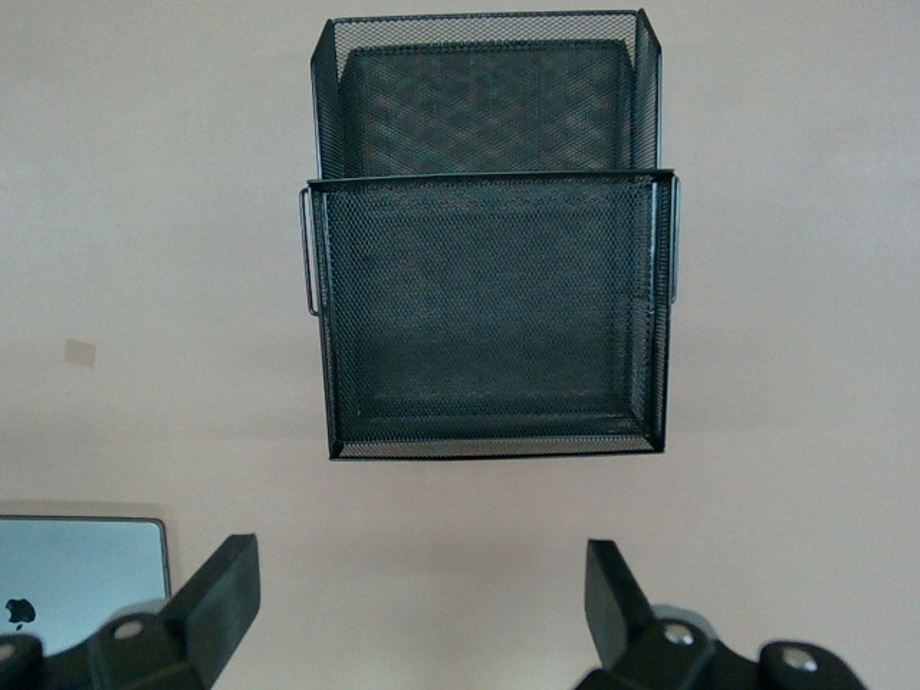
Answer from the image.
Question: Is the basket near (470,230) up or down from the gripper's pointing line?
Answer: up

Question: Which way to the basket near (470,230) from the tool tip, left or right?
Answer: right

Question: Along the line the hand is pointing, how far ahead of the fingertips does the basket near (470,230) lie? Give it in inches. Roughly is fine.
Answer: 15

